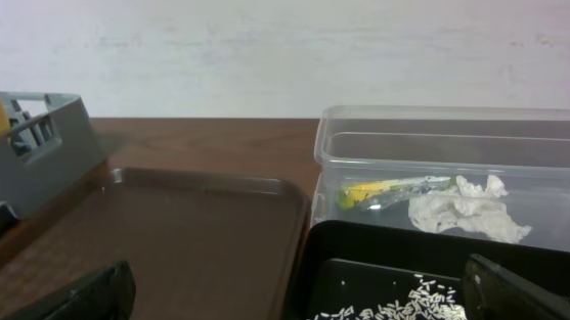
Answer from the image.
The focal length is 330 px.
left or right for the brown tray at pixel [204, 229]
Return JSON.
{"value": "left"}
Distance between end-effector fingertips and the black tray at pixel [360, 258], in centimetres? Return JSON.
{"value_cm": 23.3}
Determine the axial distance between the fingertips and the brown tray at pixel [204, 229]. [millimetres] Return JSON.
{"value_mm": 229}
